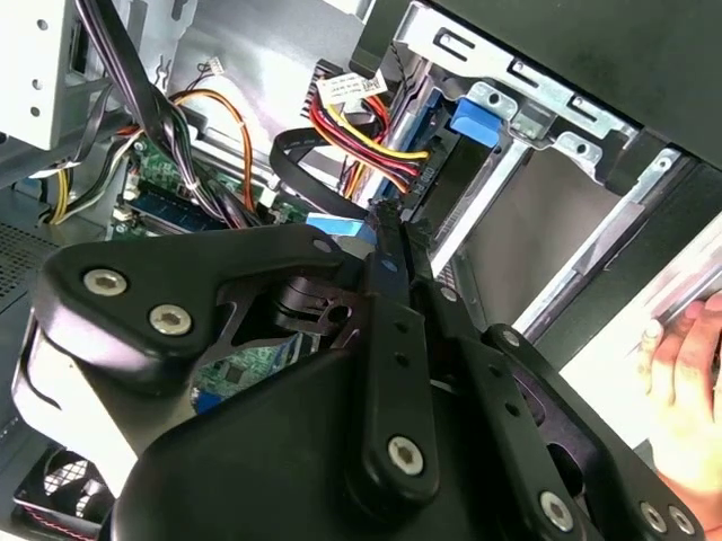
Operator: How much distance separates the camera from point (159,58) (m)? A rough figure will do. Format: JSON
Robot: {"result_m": 0.24}
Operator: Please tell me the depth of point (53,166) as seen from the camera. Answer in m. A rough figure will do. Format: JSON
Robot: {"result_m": 0.24}
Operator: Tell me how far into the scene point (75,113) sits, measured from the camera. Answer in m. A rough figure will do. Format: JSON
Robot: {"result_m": 0.23}
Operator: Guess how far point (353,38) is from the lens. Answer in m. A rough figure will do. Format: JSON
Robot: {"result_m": 0.28}
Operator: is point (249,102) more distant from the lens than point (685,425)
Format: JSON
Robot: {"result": false}
